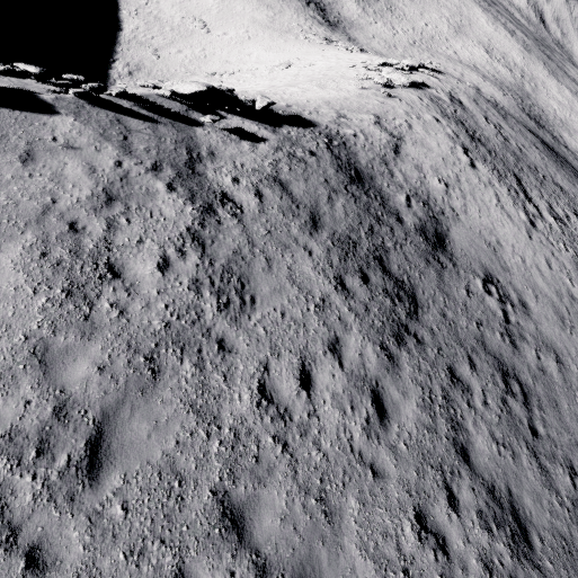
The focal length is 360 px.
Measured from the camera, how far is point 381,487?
754cm

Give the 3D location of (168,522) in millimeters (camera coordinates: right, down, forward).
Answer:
(-1846, 3566, 5714)

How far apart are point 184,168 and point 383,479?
378 inches

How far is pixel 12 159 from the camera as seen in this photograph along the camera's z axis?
8126 mm

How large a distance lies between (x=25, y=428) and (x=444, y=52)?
94.4 meters

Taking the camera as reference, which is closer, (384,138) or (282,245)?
(282,245)

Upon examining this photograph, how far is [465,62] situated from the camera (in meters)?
73.8

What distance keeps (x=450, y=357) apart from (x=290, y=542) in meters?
6.79

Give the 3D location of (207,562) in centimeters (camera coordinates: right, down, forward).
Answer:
(-122, 413, 565)

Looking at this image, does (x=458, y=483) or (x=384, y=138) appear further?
(x=384, y=138)

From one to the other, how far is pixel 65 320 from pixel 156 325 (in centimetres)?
156

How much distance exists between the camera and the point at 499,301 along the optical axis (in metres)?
13.6

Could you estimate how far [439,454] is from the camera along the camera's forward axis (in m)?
8.60

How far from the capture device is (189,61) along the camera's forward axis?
4685cm

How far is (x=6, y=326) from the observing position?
619cm

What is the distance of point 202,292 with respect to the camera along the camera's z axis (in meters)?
8.19

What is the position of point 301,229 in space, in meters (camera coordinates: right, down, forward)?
(0.38, -1.84, 10.90)

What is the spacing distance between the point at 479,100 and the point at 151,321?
116 ft

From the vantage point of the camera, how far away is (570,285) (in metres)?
17.2

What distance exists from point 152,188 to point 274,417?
6459 millimetres

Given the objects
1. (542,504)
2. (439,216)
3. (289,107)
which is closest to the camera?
(542,504)

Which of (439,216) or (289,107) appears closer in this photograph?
(439,216)

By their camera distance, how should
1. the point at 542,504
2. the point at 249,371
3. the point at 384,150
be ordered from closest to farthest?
the point at 249,371 → the point at 542,504 → the point at 384,150
